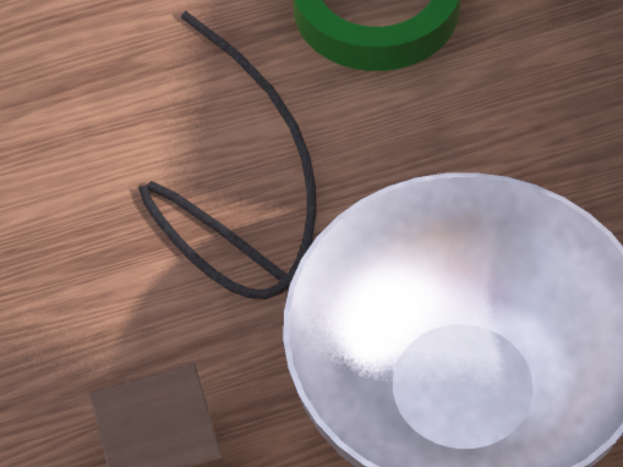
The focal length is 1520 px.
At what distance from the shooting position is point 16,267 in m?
0.896

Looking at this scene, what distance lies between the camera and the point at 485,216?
0.851 m

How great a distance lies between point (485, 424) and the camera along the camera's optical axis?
32.46 inches

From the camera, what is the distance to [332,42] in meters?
0.956

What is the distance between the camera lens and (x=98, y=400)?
782mm

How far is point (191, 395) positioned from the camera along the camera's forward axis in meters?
0.782

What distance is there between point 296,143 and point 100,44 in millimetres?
154

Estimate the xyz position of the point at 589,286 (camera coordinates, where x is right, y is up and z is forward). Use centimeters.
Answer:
(15.2, -2.9, 83.2)

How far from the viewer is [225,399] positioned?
84.3 cm

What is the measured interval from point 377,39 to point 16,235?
0.252 metres

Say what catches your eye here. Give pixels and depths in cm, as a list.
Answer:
- block (160, 446): 76.7 cm

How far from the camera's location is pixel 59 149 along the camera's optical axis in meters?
0.942

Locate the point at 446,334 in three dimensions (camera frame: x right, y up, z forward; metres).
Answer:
(0.076, -0.057, 0.856)
